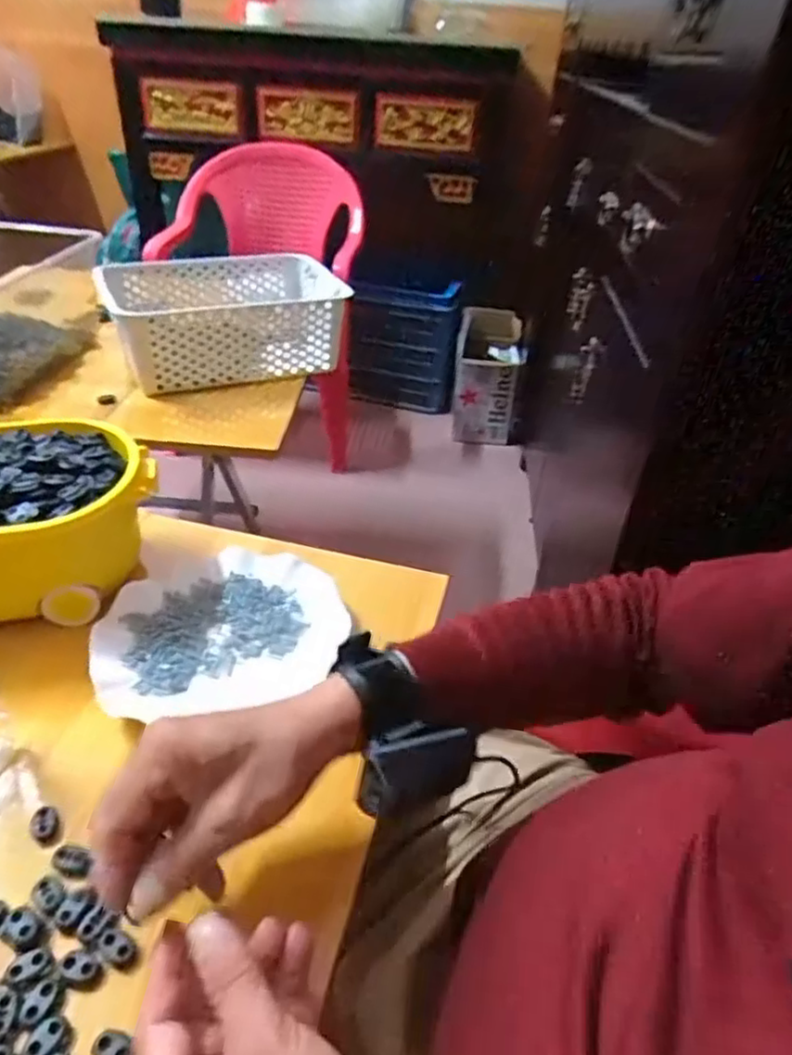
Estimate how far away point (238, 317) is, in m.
0.89
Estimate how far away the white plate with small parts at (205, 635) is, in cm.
52.6
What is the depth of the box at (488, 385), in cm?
181.1
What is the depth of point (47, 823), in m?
0.39
